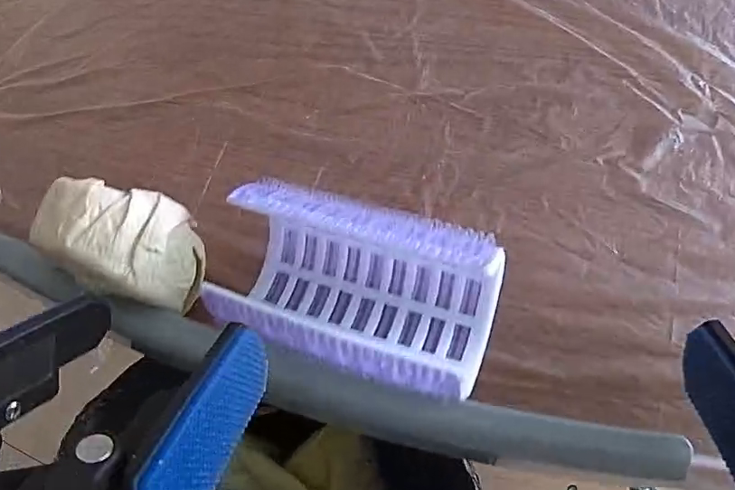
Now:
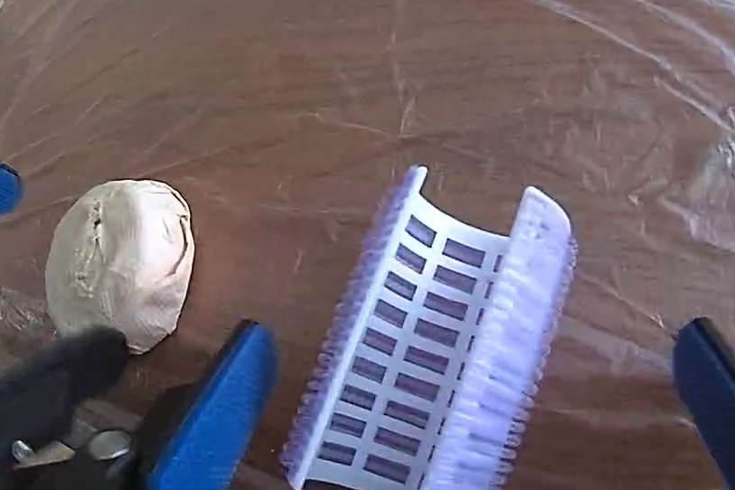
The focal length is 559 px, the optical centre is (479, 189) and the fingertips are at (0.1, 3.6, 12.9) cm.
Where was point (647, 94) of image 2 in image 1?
[616, 90]
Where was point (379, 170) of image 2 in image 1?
[395, 115]
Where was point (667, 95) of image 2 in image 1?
[631, 93]
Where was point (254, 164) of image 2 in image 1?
[283, 98]
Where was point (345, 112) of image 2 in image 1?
[369, 69]
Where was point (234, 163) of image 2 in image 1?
[265, 94]
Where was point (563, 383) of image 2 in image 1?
[535, 287]
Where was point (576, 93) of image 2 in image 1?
[559, 81]
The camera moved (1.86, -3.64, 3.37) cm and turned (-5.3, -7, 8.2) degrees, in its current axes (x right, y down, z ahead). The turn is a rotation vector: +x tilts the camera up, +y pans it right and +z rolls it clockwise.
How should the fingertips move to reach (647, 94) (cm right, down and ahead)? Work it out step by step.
Match in image 1: (616, 90)
Lens distortion: small
Corrected for the turn = (616, 90) rotated by (5.3, 7, -8.2) degrees = (674, 6)
Shift in y = 6 - 94 = -88 px
Pixels from centre = 6 - 189 = -183 px
Depth = (focal length × move down - pixels from centre × move ahead) / shift = (559 × (-3.64) - (-183) × 3.37) / (-88) = (-2034.76 - (-616.71)) / (-88) = -1418.05 / (-88) = 16.1 cm
Right of the camera ≈ 5.0 cm
Down from the camera ≈ -2.8 cm
From the fingertips = (right, down, depth) - fingertips = (5.0, -2.8, 16.1) - (0.1, 3.6, 12.9) = (4.9, -6.4, 3.2) cm
Would the fingertips close on that exact spot? no
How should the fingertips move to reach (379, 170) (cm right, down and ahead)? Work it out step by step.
Match in image 1: (395, 115)
Lens distortion: small
Corrected for the turn = (395, 115) rotated by (5.3, 7, -8.2) degrees = (450, 71)
Shift in y = 71 - 170 = -99 px
Pixels from centre = 71 - 189 = -118 px
Depth = (focal length × move down - pixels from centre × move ahead) / shift = (559 × (-3.64) - (-118) × 3.37) / (-99) = (-2034.76 - (-397.66)) / (-99) = -1637.1 / (-99) = 16.5 cm
Right of the camera = (x - centre x) × depth / focal length = (379 - 479) × 16.5 / 559 = -3.0 cm
Down from the camera = (y - centre y) × depth / focal length = (170 - 189) × 16.5 / 559 = -0.6 cm
From the fingertips = (right, down, depth) - fingertips = (-3.0, -0.6, 16.5) - (0.1, 3.6, 12.9) = (-3.1, -4.2, 3.6) cm
Would the fingertips close on that exact spot? no
